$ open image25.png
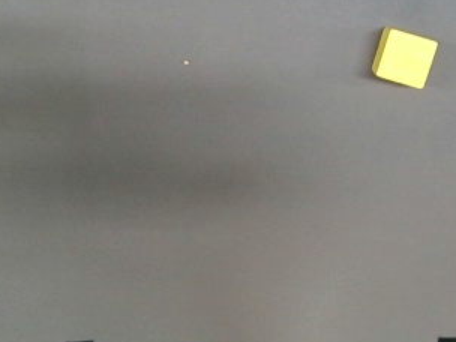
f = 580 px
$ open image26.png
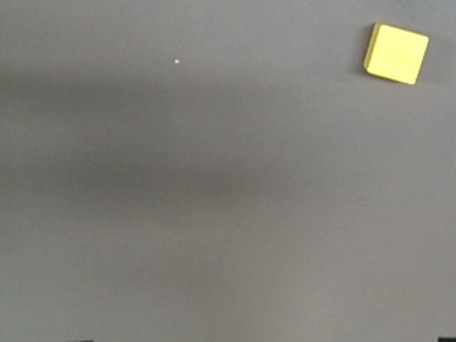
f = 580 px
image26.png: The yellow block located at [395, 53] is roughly 6 cm across.
